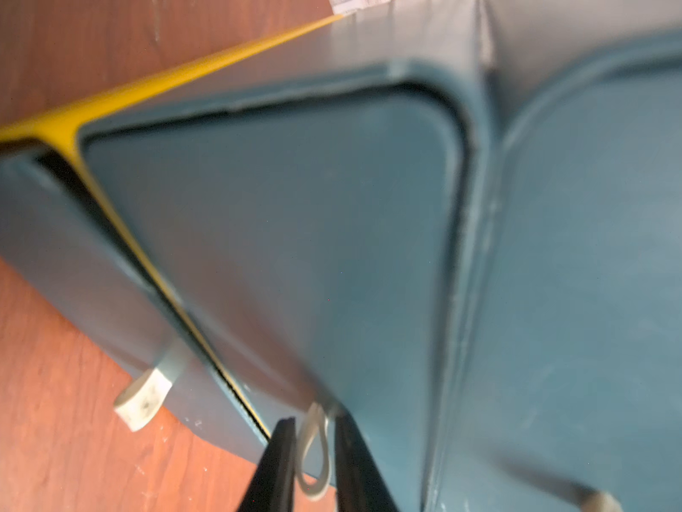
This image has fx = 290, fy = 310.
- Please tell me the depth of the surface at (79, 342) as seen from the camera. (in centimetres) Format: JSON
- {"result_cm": 11.9}
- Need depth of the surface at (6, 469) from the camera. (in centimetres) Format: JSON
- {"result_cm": 9.8}
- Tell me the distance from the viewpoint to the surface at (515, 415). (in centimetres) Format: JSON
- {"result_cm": 7.2}
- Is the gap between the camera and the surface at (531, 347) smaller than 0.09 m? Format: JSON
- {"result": true}
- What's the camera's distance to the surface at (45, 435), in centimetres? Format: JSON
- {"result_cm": 10.9}
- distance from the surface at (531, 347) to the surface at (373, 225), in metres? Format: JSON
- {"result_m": 0.039}
